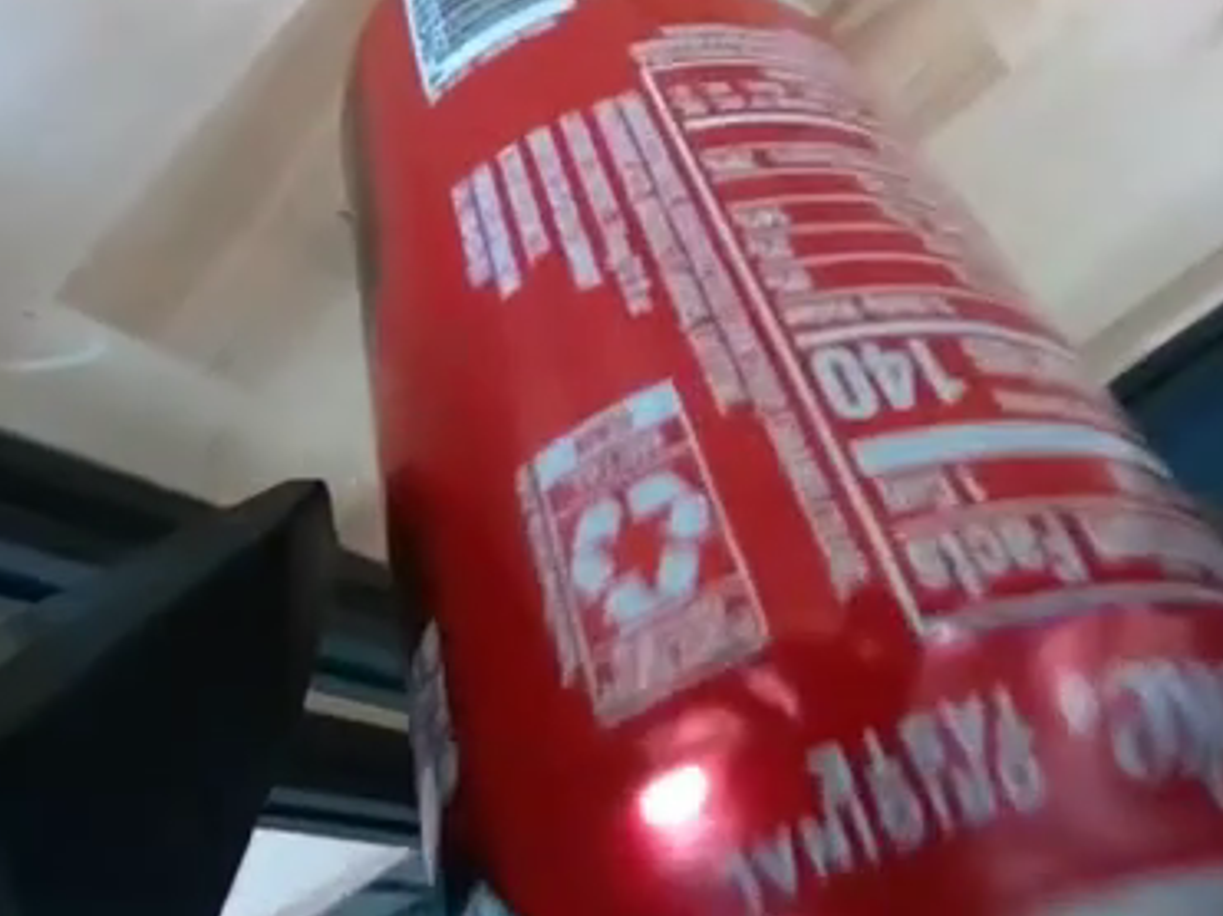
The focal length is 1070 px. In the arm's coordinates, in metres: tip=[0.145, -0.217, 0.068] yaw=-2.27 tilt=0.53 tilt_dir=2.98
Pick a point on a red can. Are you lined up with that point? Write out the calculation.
Red can: pixel (720, 403)
Going straight down, the gripper lands at: (552, 121)
Gap right in the image ≈ -0.006 m (as if seen from straight overhead; perspective puts the point's pixel right of the landing spot)
Gap up in the image ≈ 0.032 m (as if seen from straight overhead; perspective puts the point's pixel below the landing spot)
Image right, in the arm's axes = (cos(yaw), sin(yaw)) = (cos(-2.27), sin(-2.27)) = (-0.644, -0.765)
Image up, in the arm's axes = (-sin(yaw), cos(yaw)) = (0.765, -0.644)
Move = gap right · image right + gap up · image up = -0.006 · (-0.644, -0.765) + 0.032 · (0.765, -0.644) = (0.028, -0.016) m
New position = tip + move = (0.145, -0.217) + (0.028, -0.016) = (0.173, -0.233) m
Distance to move = √(0.028² + (-0.016)²) = 0.032 m
Lined up (within 0.02 m)? 0.032 ≥ 0.02, so no
